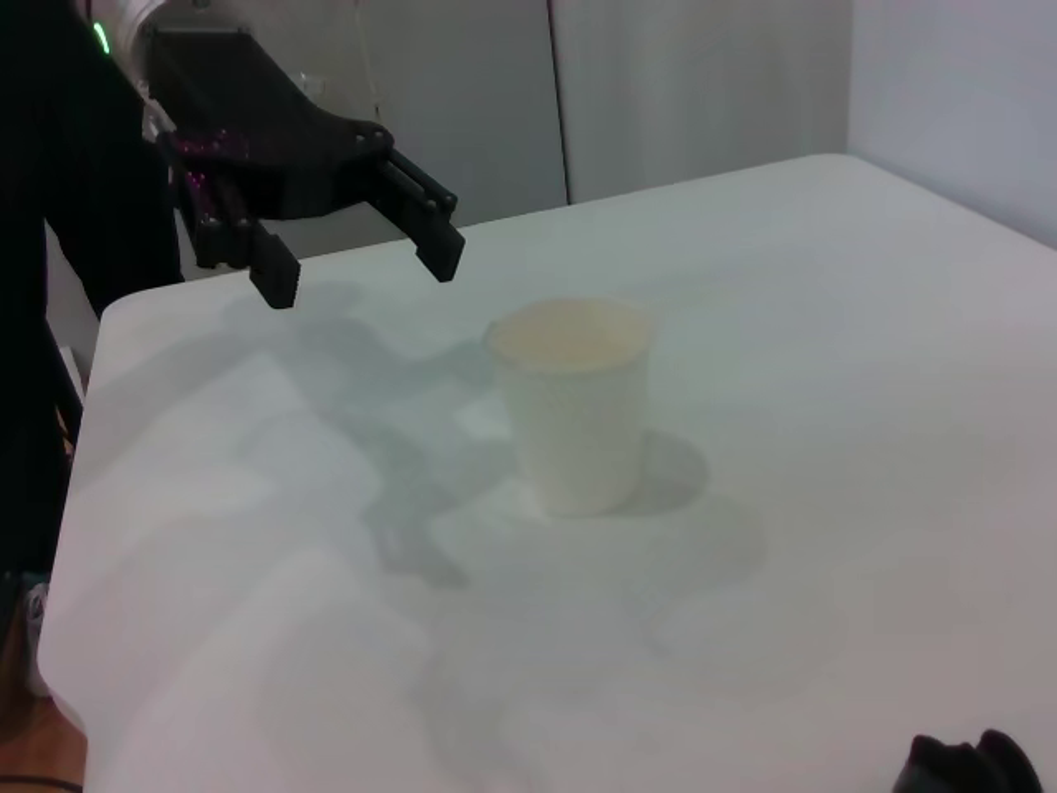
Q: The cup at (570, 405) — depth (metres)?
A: 0.412 metres
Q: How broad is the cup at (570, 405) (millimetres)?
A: 62 millimetres
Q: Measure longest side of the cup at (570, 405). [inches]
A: 3.9 inches
